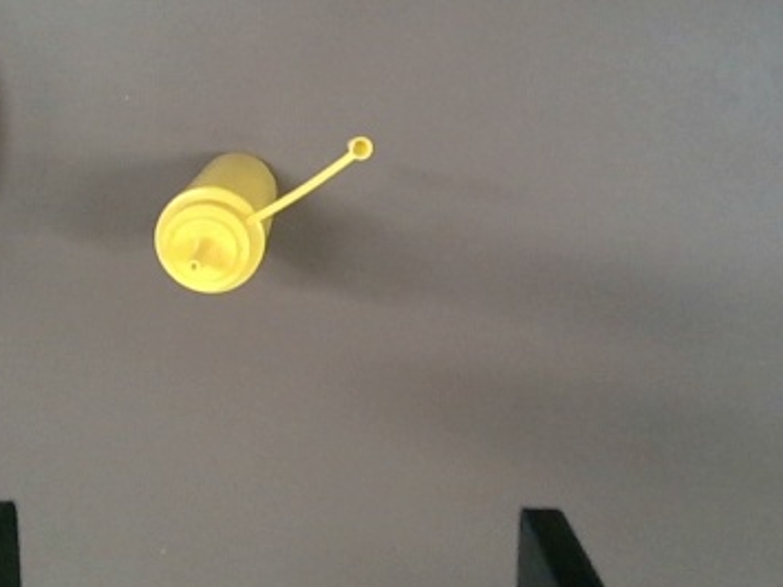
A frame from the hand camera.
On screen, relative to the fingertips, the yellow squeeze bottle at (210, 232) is higher.
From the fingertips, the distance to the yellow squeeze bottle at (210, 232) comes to 0.214 metres.
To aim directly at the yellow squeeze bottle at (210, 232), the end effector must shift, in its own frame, up.
